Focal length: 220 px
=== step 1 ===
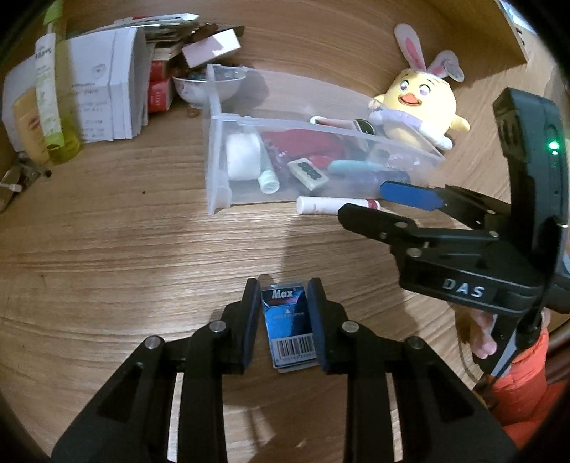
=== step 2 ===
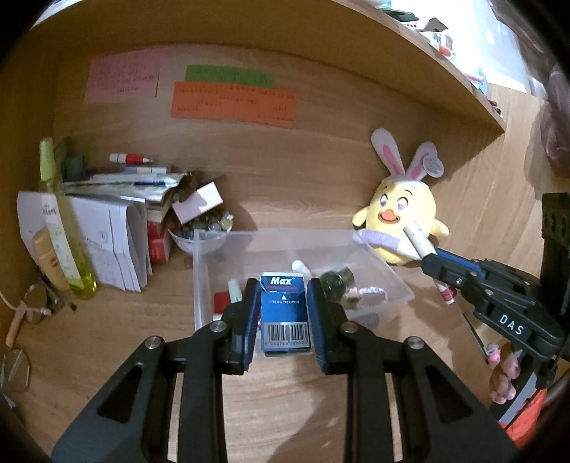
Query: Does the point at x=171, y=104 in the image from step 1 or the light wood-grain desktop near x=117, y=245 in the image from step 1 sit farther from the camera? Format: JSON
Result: {"answer": "point at x=171, y=104 in the image from step 1"}
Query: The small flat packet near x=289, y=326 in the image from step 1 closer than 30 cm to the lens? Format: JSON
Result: {"answer": true}
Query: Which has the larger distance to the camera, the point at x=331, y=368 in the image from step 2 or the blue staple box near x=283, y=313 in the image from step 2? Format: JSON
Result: {"answer": "blue staple box near x=283, y=313 in the image from step 2"}
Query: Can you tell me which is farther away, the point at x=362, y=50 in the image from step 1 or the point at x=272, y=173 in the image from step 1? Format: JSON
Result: {"answer": "point at x=362, y=50 in the image from step 1"}
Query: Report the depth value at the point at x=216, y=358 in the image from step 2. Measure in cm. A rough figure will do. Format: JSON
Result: {"answer_cm": 7}
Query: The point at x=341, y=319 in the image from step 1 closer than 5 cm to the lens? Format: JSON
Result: {"answer": false}
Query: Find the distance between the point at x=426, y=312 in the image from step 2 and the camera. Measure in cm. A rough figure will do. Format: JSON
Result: {"answer_cm": 31}
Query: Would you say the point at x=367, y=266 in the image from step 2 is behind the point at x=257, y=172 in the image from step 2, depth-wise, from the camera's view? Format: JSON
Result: {"answer": false}
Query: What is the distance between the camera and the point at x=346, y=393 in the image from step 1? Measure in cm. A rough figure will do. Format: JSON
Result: {"answer_cm": 10}
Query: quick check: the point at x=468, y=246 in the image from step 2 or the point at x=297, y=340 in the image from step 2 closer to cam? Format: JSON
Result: {"answer": "point at x=297, y=340 in the image from step 2"}
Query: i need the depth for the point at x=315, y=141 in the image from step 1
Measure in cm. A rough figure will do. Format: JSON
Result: {"answer_cm": 14}
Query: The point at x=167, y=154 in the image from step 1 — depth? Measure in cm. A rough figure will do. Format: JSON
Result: {"answer_cm": 19}
